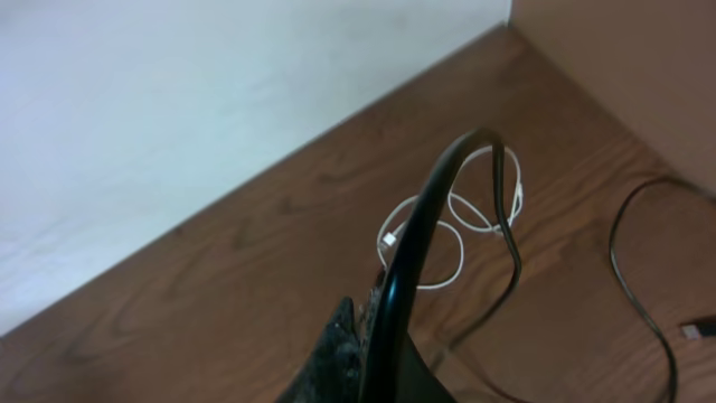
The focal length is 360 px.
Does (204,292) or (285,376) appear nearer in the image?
(285,376)

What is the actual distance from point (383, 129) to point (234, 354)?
40.4 centimetres

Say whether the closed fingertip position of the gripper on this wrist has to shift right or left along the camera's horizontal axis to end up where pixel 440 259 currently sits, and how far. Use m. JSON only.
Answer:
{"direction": "right", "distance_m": 0.115}

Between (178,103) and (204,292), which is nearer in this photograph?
(178,103)

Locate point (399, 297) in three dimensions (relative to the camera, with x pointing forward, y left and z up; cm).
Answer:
(7.9, -1.0, -2.1)

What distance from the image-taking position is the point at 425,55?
57.4cm

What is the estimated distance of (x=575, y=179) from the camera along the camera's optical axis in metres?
0.479

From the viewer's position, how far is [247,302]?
0.537 m

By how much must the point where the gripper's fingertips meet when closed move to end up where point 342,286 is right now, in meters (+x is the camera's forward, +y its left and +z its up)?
(0.414, 0.016, -0.085)

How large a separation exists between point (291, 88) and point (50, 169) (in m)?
0.309

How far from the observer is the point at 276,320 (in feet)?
1.690

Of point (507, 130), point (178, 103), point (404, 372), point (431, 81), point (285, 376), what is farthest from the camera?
point (431, 81)

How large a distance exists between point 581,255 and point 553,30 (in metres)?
0.317

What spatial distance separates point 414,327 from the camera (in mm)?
464

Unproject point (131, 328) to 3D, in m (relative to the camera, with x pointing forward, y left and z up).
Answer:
(0.573, 0.355, -0.204)

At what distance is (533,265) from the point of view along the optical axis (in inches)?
17.91

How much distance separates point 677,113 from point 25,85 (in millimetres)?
693

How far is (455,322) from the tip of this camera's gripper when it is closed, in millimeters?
399

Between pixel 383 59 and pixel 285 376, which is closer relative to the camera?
pixel 285 376

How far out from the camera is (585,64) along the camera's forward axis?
49.3 cm

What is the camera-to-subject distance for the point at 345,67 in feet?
1.701

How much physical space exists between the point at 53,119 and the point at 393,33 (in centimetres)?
42.4

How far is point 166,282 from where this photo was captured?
587 mm

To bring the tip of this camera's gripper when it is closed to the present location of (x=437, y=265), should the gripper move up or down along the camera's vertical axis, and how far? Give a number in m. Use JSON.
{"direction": "down", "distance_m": 0.053}

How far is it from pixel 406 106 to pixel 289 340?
398mm

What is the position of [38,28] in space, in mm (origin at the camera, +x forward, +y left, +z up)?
(320, 281, 152)

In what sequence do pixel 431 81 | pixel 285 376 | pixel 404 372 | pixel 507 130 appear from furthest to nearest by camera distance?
pixel 431 81 → pixel 507 130 → pixel 285 376 → pixel 404 372
